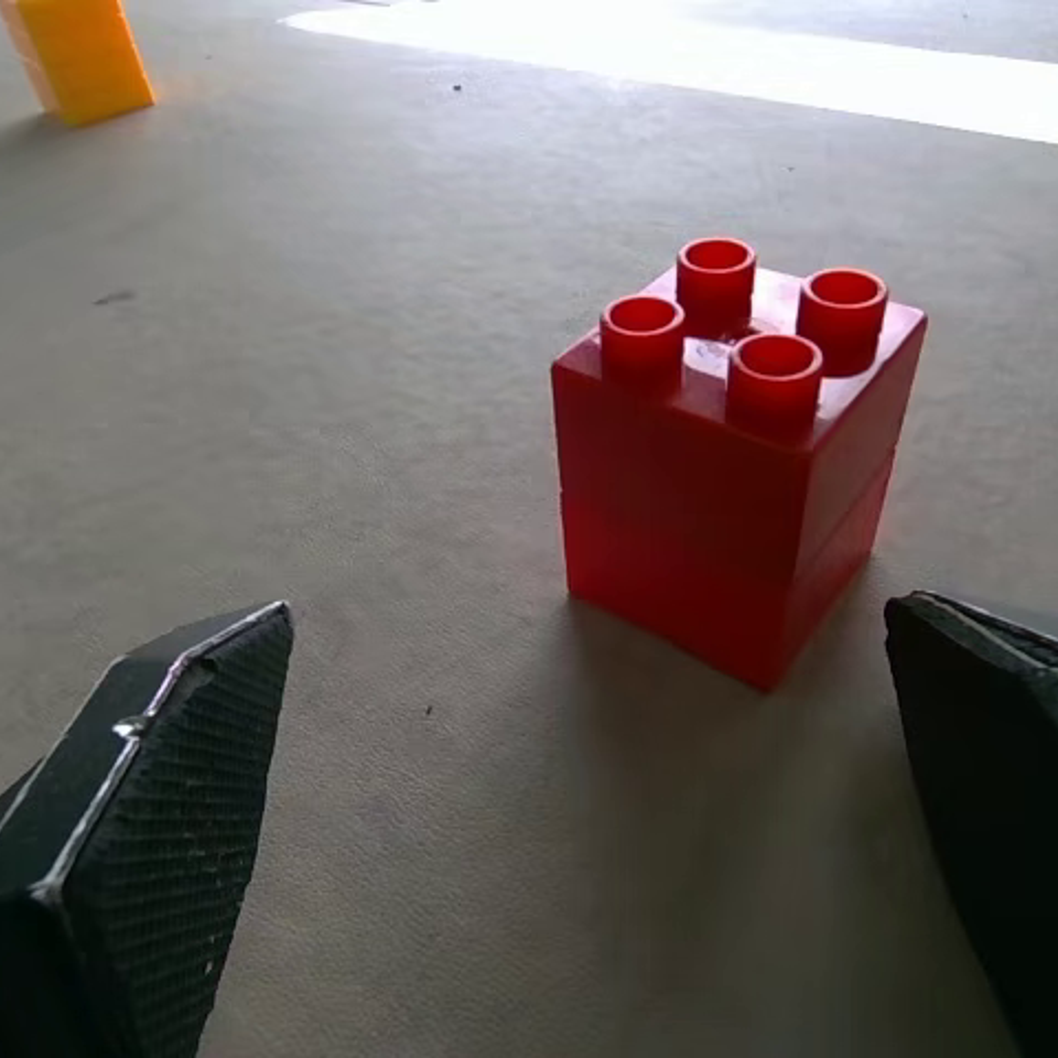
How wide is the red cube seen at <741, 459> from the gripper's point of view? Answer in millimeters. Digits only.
41
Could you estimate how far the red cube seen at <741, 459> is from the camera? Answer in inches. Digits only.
3.5
